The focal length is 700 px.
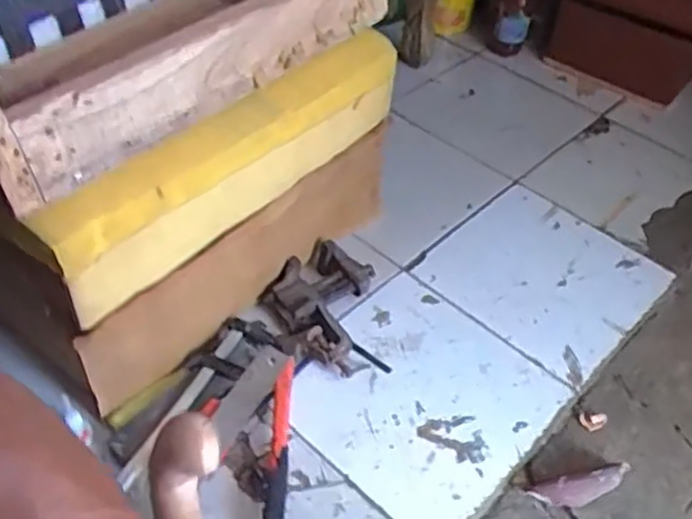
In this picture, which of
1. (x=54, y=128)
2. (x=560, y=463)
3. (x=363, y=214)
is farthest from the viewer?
(x=363, y=214)

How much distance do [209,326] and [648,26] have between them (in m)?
1.071

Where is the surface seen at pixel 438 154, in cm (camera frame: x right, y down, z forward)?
(16.6, -18.9, 126.7)

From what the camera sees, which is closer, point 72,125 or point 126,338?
point 72,125

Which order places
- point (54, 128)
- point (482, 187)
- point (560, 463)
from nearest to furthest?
point (54, 128)
point (560, 463)
point (482, 187)

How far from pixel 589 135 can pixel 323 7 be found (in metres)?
0.683

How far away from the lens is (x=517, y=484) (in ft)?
2.637

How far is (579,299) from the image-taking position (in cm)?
100.3

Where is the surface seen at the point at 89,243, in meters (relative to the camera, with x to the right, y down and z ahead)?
(-0.230, -0.014, 0.629)

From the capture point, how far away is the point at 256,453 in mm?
797

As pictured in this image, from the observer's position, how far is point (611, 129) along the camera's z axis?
1.283m

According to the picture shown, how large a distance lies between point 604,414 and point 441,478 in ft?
0.779

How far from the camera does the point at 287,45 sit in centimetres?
78.5

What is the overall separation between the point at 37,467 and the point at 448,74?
118.2cm

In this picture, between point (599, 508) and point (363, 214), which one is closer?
point (599, 508)

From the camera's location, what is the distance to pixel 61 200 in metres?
0.602

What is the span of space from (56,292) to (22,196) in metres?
0.132

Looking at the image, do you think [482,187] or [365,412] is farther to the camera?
[482,187]

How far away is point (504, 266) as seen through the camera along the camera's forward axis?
102.5 cm

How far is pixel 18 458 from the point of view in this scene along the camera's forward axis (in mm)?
346

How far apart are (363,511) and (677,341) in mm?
509

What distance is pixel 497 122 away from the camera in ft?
4.384

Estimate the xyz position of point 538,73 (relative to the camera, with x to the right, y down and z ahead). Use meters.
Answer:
(0.384, -0.371, 1.404)
